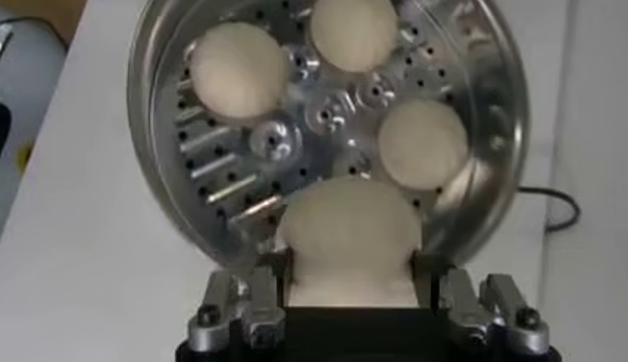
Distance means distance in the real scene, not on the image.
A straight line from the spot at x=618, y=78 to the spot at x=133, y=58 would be 52.9 cm long.
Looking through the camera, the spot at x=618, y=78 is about 54.3 cm away.
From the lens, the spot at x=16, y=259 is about 48.3 cm away.
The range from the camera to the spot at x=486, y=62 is 38.3 cm.
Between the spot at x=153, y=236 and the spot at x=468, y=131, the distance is 32.9 cm.
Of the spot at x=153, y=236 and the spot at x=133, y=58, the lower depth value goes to the spot at x=133, y=58.
